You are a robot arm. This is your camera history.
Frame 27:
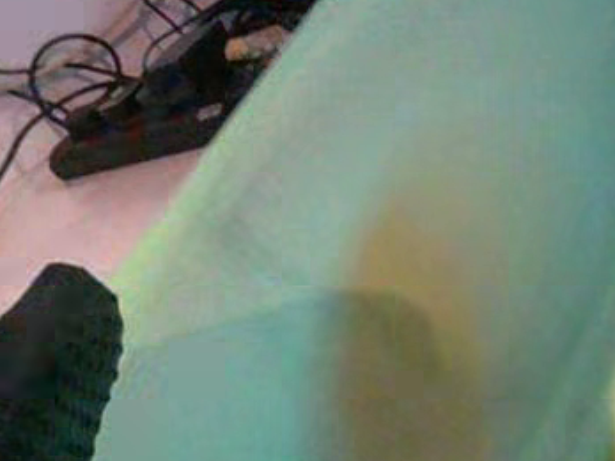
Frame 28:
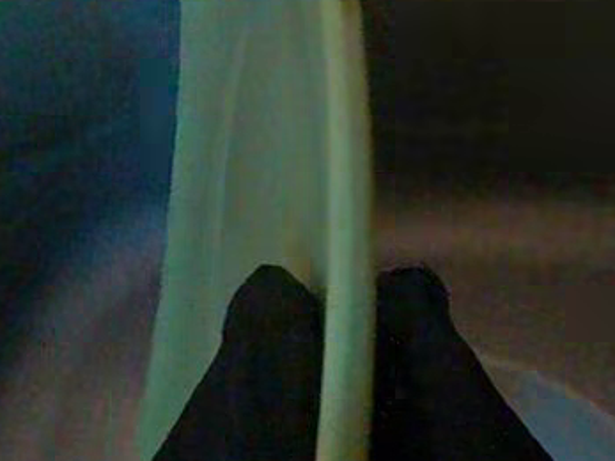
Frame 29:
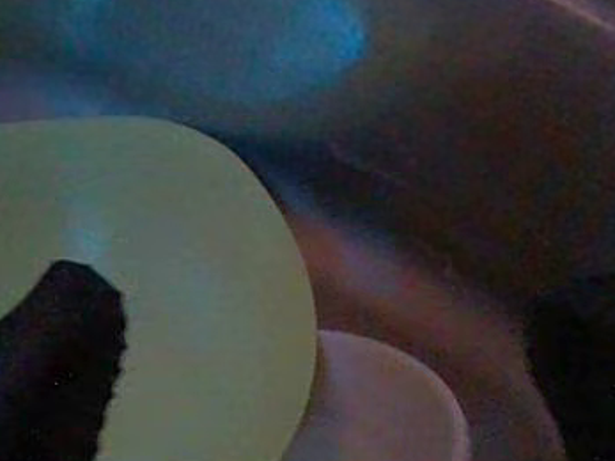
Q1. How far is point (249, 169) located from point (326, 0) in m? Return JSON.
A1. {"value_m": 0.087}

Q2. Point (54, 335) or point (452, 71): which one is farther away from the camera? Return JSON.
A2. {"value": "point (452, 71)"}

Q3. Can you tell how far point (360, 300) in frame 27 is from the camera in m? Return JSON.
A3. {"value_m": 0.153}

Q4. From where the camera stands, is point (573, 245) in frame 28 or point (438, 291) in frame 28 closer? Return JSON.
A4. {"value": "point (438, 291) in frame 28"}

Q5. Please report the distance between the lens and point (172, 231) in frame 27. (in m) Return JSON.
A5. {"value_m": 0.228}

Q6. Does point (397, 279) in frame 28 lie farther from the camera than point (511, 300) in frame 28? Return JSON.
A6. {"value": false}

